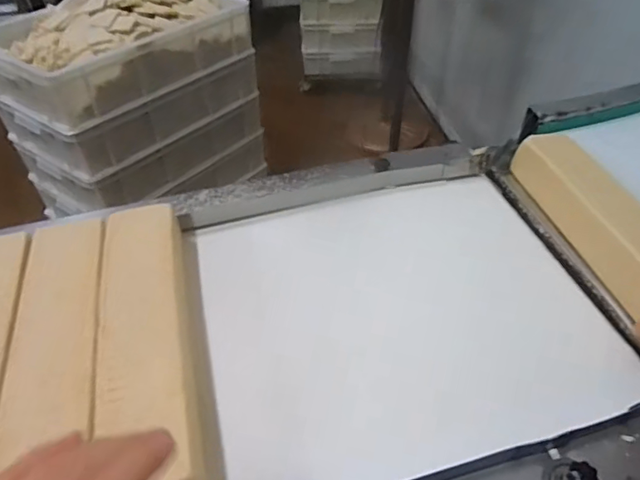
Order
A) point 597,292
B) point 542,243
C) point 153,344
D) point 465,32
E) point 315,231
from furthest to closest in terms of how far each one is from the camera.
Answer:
1. point 465,32
2. point 315,231
3. point 542,243
4. point 597,292
5. point 153,344

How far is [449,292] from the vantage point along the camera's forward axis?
0.663 metres

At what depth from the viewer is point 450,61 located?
2068 millimetres

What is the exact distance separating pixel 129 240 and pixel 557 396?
0.511 meters

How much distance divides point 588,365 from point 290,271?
0.377 metres

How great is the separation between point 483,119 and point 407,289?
1.370 meters

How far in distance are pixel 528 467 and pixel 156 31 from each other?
127.5cm

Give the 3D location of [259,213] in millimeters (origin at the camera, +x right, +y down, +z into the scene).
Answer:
(-81, -35, 698)

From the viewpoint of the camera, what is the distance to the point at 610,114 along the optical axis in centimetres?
77.6

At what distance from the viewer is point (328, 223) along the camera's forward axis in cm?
70.7

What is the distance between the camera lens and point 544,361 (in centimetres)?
57.1

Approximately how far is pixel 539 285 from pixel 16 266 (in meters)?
0.598

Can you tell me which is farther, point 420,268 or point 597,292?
point 420,268

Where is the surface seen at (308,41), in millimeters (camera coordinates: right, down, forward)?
(-47, -885, 2364)

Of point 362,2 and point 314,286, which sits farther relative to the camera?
point 362,2

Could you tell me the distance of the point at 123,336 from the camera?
48.4 cm

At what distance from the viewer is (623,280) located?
53.0 cm

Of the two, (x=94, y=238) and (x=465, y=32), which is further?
(x=465, y=32)

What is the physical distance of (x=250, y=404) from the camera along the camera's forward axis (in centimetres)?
61.6

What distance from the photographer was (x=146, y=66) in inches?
50.81

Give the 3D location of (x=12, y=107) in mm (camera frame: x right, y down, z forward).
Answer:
(-748, -318, 1313)

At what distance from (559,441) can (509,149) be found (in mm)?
439

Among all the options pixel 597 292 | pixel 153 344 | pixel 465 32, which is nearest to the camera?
pixel 153 344
